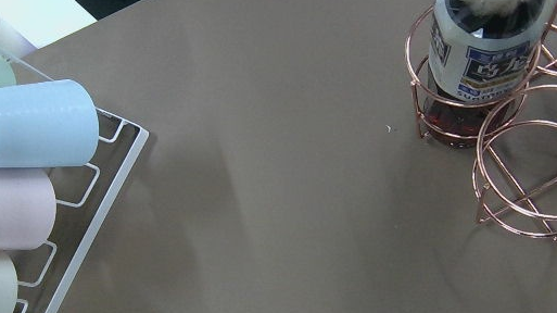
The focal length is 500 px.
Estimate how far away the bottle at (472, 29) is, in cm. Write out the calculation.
Actual size ≈ 5.8 cm
Edge pixels: (433, 14), (531, 53)
Apparent size = √((531 − 433)² + (53 − 14)²) = 105 px
Distance from the camera = focal length × actual size ÷ apparent size = 500 × 5.8 ÷ 105 = 27.6 cm
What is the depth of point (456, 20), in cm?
27.1
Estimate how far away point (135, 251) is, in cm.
48.8
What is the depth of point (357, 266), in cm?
43.0
